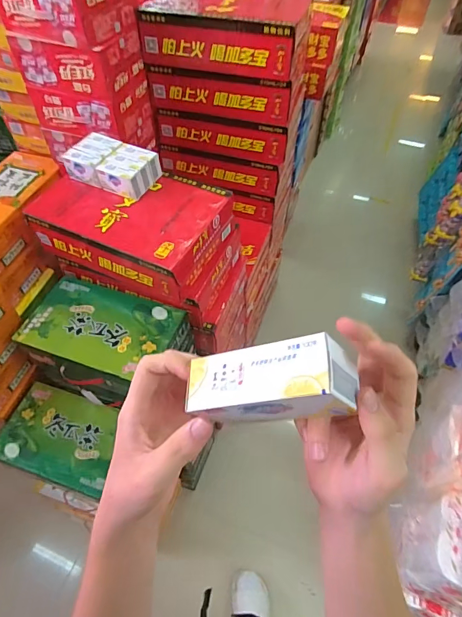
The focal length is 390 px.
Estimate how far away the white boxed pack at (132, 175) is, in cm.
91.7
